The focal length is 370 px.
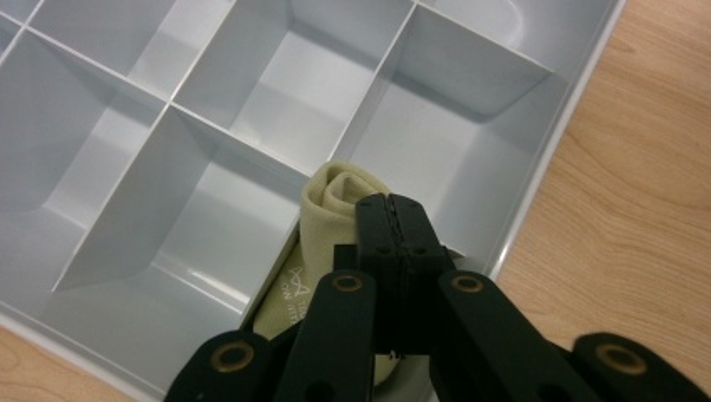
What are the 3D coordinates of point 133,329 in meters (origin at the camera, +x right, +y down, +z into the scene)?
(-0.077, 0.045, 0.126)

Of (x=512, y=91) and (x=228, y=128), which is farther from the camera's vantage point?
(x=228, y=128)

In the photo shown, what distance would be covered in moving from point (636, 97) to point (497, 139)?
3.83 inches

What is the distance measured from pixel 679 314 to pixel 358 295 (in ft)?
0.662

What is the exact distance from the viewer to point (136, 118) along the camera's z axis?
0.607 ft

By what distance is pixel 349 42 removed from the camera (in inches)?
7.37

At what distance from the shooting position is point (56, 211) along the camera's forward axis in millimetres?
178

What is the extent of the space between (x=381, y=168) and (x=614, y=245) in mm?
125

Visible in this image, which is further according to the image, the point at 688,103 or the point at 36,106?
the point at 688,103

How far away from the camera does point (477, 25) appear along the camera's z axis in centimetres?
19.6

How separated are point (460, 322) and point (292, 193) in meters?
0.133

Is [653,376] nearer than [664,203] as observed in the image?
Yes

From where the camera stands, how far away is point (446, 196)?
7.17 inches

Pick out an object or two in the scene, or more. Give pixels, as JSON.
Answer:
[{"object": "cloth", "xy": [331, 196]}]

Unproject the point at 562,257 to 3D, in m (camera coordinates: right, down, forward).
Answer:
(0.105, 0.029, 0.183)

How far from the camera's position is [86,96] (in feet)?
0.559

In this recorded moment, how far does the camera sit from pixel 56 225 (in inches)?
6.83

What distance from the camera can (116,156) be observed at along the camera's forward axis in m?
0.183
